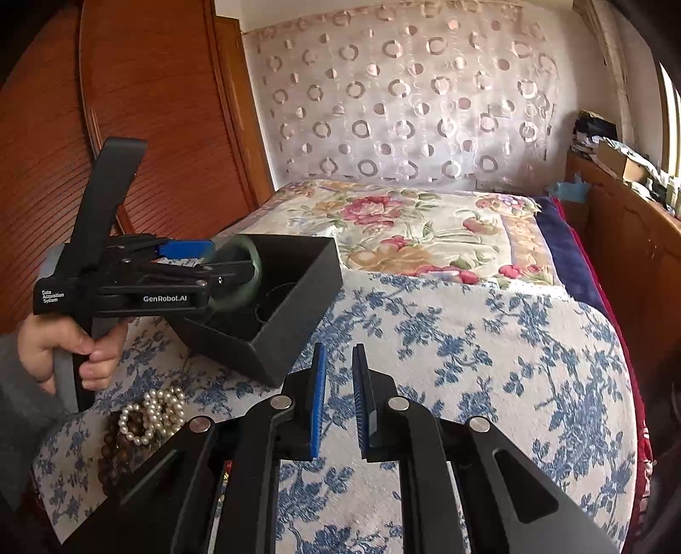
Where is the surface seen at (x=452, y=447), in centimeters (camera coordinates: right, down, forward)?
(3.5, 4.9, 6.5)

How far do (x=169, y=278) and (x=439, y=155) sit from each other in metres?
1.978

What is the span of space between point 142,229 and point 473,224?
126.2cm

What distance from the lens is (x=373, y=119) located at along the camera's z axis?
164.0 centimetres

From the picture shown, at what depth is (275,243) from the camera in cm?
26.0

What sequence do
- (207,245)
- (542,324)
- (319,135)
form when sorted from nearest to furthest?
(542,324) → (207,245) → (319,135)

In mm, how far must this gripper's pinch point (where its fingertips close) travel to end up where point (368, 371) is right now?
32

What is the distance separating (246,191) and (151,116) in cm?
68.7

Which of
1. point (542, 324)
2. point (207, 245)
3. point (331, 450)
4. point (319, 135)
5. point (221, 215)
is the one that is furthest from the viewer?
point (319, 135)

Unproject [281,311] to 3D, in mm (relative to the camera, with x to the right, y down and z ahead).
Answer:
(-39, 16, 175)

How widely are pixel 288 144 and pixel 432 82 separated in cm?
128.9

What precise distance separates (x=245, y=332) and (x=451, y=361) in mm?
181

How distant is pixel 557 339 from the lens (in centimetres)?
16.5

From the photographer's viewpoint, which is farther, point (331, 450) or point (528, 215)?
point (528, 215)

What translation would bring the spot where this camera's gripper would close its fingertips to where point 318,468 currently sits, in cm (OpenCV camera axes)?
(-1.4, 7.6, 0.5)

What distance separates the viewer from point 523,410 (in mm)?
133

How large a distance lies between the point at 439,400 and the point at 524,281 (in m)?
0.644

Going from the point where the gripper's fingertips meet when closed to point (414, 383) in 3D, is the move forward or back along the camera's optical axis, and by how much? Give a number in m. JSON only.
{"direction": "forward", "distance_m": 0.043}

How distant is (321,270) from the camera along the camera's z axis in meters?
0.219

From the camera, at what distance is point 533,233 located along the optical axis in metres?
0.791

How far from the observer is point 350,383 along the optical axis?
0.182 meters

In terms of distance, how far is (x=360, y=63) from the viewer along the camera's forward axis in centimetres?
136.9

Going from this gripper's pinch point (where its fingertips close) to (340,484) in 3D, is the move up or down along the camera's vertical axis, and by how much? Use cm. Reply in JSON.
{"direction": "down", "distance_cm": 8.1}

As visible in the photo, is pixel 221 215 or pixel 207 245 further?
pixel 221 215

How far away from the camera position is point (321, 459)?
139 mm

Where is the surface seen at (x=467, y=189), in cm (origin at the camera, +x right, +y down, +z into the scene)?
(97.8, -74.4, 173.1)

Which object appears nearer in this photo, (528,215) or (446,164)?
(528,215)
